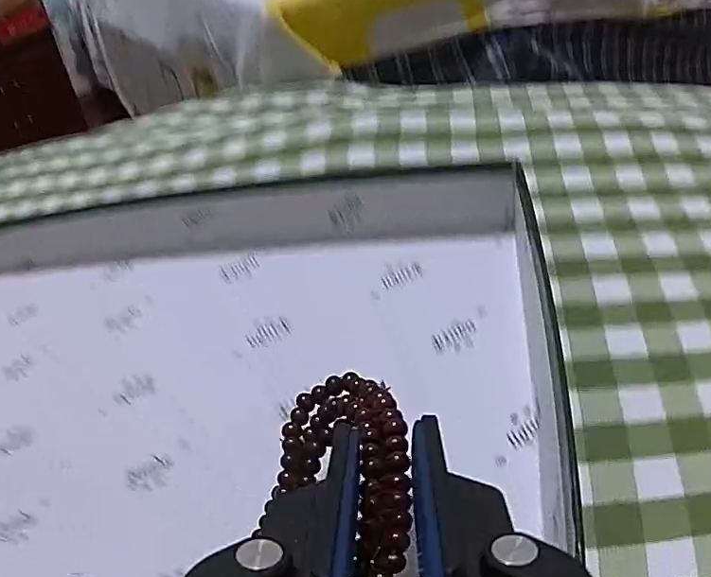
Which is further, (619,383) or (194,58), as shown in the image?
(194,58)

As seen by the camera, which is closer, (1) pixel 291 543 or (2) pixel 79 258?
(1) pixel 291 543

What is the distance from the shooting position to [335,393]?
0.466 feet

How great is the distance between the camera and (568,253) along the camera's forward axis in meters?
0.239

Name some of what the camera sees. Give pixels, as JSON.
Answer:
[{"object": "dark red bead string", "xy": [349, 408]}]

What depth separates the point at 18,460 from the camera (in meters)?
0.201

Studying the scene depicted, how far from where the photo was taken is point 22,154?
1.679 feet

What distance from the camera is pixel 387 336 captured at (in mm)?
219

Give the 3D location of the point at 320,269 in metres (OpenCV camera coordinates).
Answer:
(-0.015, -0.009, 0.256)

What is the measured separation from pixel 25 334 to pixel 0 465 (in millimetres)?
84

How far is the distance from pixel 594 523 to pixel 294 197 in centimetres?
18.5

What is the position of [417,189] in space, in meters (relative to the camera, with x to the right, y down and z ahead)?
(0.027, -0.043, 0.250)

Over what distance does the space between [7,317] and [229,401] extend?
16.4 centimetres

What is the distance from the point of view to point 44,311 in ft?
0.901

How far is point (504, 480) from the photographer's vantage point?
0.533 ft

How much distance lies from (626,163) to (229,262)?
213 millimetres

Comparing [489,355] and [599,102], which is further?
[599,102]

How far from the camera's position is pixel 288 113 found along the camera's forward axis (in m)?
0.407
